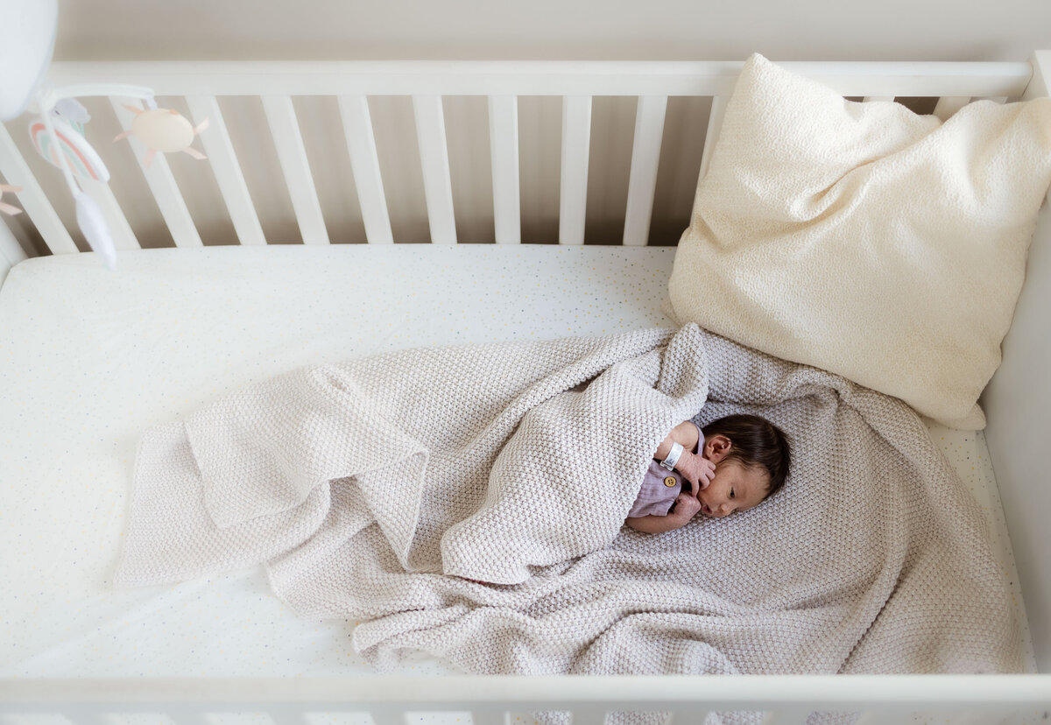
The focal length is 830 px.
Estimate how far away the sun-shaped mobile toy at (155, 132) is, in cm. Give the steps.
Edge pixels: (124, 106), (206, 157)
Actual span ≈ 10.9 cm
Span in pixels = √((206 - 124)² + (157 - 106)²) = 97 px
Distance = focal length · actual span / span in pixels = 830 · 10.9 / 97 = 93.3 cm
